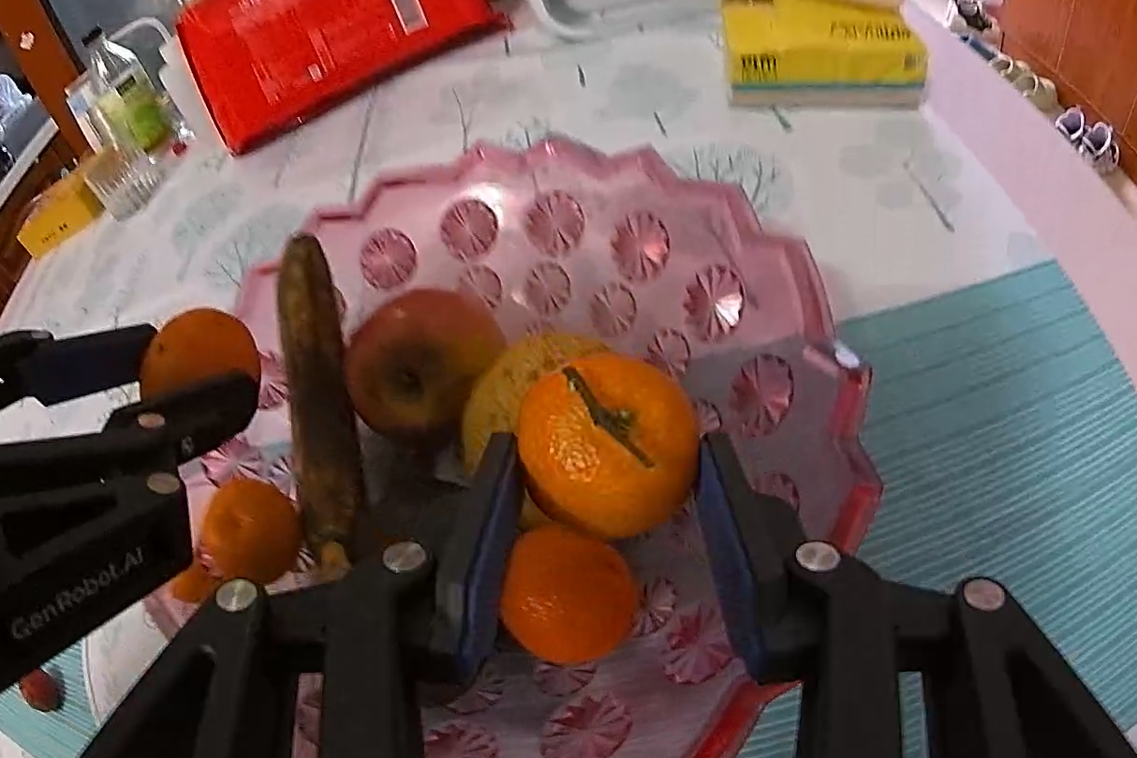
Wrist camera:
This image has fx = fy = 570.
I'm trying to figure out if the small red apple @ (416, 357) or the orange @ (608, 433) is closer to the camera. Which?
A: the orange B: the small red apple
A
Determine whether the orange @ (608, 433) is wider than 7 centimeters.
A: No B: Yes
A
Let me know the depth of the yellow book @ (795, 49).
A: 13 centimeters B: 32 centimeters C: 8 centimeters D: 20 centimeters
B
